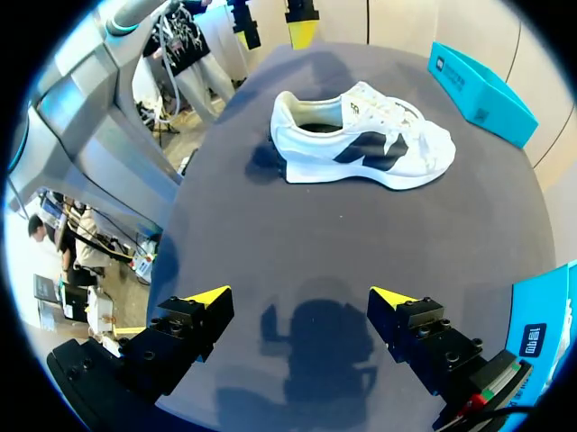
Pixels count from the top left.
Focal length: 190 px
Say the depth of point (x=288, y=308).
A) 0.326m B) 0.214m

B

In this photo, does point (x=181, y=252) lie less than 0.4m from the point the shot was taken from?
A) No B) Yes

B

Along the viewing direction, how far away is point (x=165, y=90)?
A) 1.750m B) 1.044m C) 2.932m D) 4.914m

A

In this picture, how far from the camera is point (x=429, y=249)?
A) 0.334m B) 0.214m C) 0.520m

B

